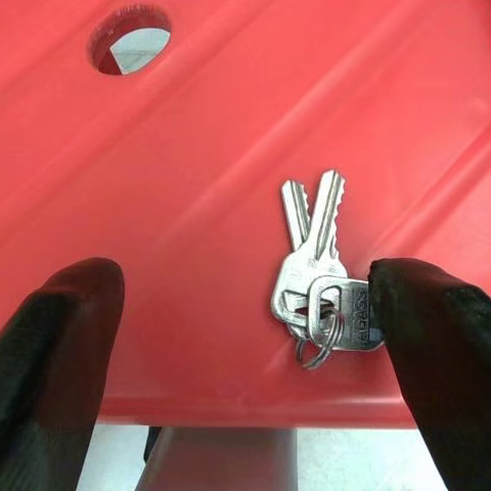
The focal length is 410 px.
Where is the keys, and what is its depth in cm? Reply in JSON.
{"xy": [313, 270], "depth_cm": 10.5}
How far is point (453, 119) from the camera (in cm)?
11.8
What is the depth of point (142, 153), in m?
0.123
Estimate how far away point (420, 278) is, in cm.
8.1
